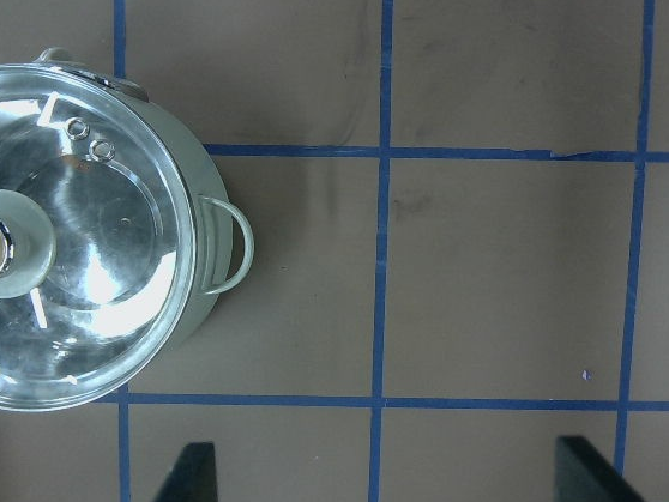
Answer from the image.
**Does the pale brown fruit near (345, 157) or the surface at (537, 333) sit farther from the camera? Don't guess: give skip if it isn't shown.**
skip

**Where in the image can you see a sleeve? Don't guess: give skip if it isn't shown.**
skip

**How far apart are the surface at (254, 52) and the lidded pot near (212, 270) in real space, point to point? Round it. Don't guess: give skip if it isn't shown.**
Approximately 8 inches

